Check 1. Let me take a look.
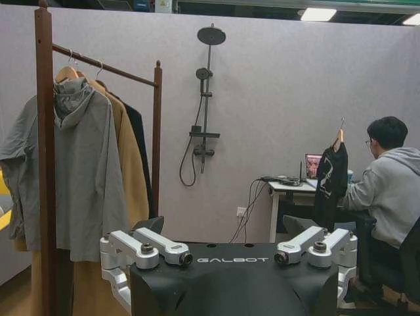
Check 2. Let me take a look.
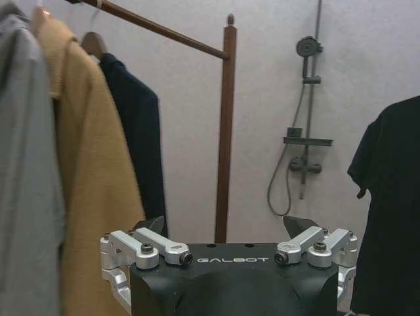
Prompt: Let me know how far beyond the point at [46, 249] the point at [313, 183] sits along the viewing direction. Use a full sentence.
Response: The range offset of the point at [313, 183] beyond the point at [46, 249] is 1.34 m.

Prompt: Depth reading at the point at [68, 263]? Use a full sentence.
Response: The point at [68, 263] sits 0.34 m from the camera.

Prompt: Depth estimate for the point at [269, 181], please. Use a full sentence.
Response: Seen from the camera, the point at [269, 181] lies at a depth of 1.74 m.

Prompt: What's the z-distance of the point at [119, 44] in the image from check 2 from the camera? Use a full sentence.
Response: The point at [119, 44] in the image from check 2 lies at roughly 2.13 m from the camera.

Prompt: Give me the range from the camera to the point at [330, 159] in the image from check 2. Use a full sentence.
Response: From where the picture was taken, the point at [330, 159] in the image from check 2 is about 1.60 m away.

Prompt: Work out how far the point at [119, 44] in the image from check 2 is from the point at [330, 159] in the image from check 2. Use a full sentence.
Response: The Euclidean distance from the point at [119, 44] in the image from check 2 to the point at [330, 159] in the image from check 2 measures 1.85 m.

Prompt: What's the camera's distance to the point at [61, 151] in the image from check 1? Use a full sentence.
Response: Along the camera's viewing axis, the point at [61, 151] in the image from check 1 is 1.01 m out.

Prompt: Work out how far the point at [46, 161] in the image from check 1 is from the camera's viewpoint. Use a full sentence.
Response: The z-distance from the camera to the point at [46, 161] in the image from check 1 is 0.96 m.

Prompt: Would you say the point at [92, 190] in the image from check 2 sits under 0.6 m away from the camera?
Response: yes

